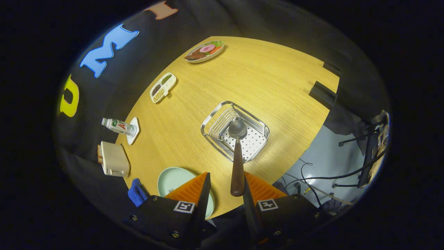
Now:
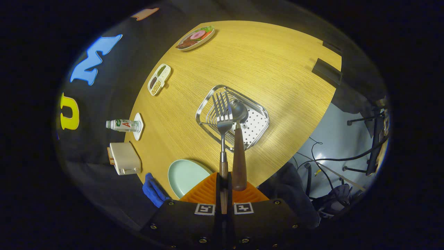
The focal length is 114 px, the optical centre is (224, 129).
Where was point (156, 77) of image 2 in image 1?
[160, 85]
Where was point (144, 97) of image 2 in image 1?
[144, 103]
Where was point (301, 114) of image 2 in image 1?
[295, 133]
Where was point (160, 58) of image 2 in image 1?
[166, 66]
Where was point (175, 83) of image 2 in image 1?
[178, 94]
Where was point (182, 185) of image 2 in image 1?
hidden
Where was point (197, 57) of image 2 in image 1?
[204, 71]
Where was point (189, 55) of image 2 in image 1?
[196, 68]
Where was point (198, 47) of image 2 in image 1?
[205, 61]
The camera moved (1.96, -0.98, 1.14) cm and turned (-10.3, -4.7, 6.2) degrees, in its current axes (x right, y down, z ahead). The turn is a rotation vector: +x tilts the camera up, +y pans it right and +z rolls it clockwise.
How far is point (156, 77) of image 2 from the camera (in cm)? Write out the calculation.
In image 1: (160, 85)
Lens distortion: too large to triangulate
Estimated depth ≈ 44.9 cm
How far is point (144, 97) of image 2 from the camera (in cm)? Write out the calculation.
In image 1: (144, 103)
Lens distortion: too large to triangulate
Estimated depth ≈ 51.1 cm
